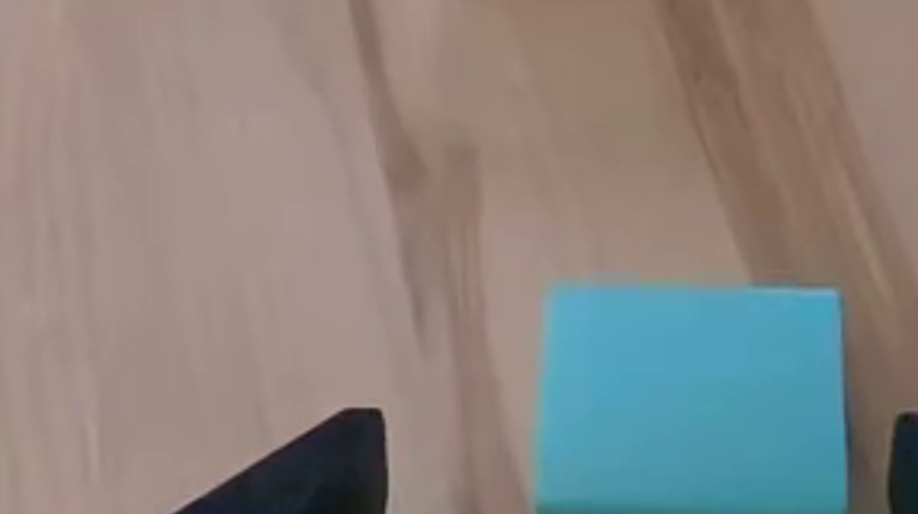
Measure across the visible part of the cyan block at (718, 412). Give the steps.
Physical span: about 3.6 cm
Opposite edges: (537, 412), (845, 412)
Span in the image = 845 - 537 = 308 px
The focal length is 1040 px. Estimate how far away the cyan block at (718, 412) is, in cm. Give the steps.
Depth = focal length * physical span / span in the image = 1040 * 3.6 / 308 = 12.2 cm
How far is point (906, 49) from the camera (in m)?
0.161
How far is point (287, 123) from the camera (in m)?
0.162
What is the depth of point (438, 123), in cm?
16.1
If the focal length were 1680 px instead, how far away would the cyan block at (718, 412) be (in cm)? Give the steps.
Depth = focal length * physical span / span in the image = 1680 * 3.6 / 308 = 19.6 cm
